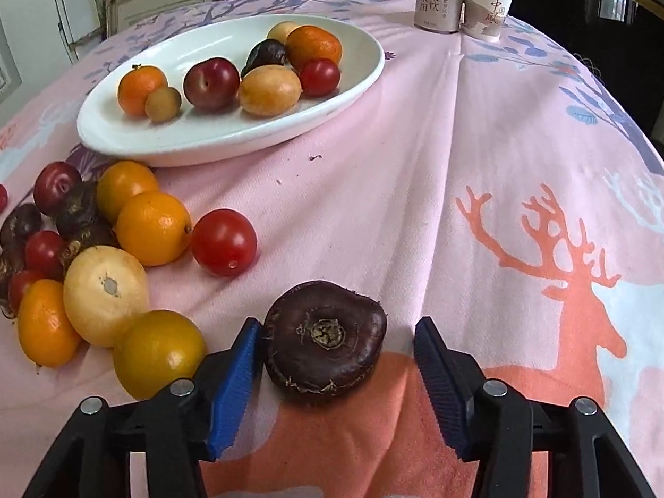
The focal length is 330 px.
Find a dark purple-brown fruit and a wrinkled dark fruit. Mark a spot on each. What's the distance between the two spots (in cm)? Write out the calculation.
Dark purple-brown fruit: at (325, 334), depth ≈ 10.3 cm
Wrinkled dark fruit: at (79, 211), depth ≈ 14.5 cm
Difference across the image ≈ 15.4 cm
Depth difference = 14.5 - 10.3 = 4.2 cm
Straight-line distance = √(difference across the image² + depth difference²) = √(15.4² + 4.2²) = 16.0 cm
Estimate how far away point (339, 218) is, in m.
0.160
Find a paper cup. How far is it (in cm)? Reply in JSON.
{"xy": [487, 0], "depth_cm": 30.2}
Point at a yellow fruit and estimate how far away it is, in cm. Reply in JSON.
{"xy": [162, 348], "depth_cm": 9.0}
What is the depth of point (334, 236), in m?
0.153
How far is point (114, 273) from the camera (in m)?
0.109
